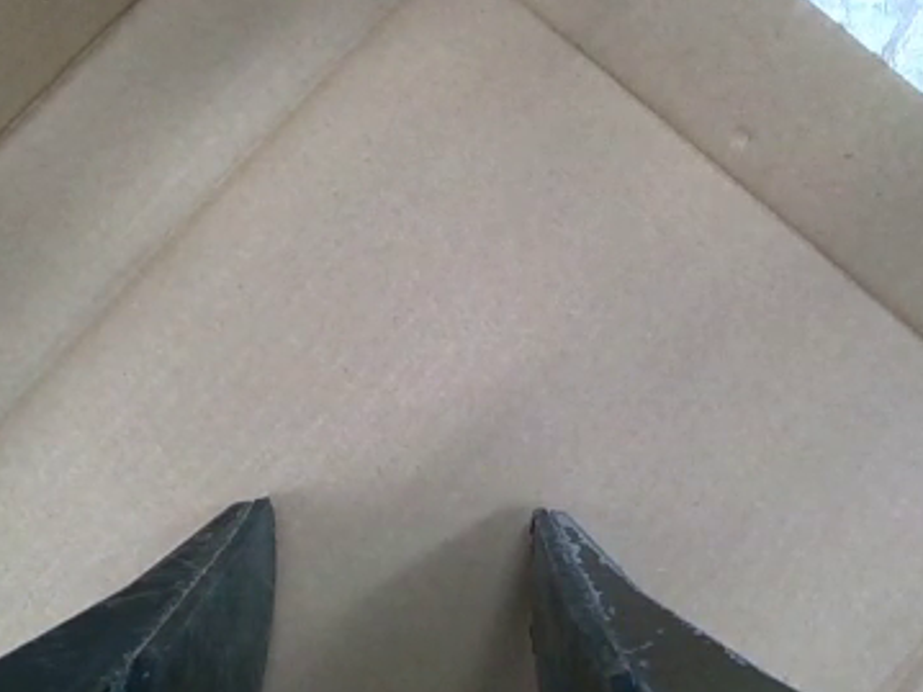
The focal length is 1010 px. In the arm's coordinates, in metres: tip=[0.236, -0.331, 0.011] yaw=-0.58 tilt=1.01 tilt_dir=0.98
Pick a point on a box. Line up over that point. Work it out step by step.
Box: pixel (98, 176)
Spot straight below the gripper: (401, 536)
Error right in the picture ≈ -0.048 m
Error up in the picture ≈ 0.055 m
Picture right, in the arm's axes = (cos(yaw), sin(yaw)) = (cos(-0.58), sin(-0.58)) = (0.836, -0.548)
Picture up, in the arm's axes = (-sin(yaw), cos(yaw)) = (0.548, 0.836)
Move = error right × picture right + error up × picture up = -0.048 × (0.836, -0.548) + 0.055 × (0.548, 0.836) = (-0.010, 0.072) m
New position = tip + move = (0.236, -0.331) + (-0.010, 0.072) = (0.226, -0.259) m
Length of the move = √((-0.010)² + 0.072²) = 0.073 m
Lined up already (within 0.02 m)? 0.073 ≥ 0.02, so no
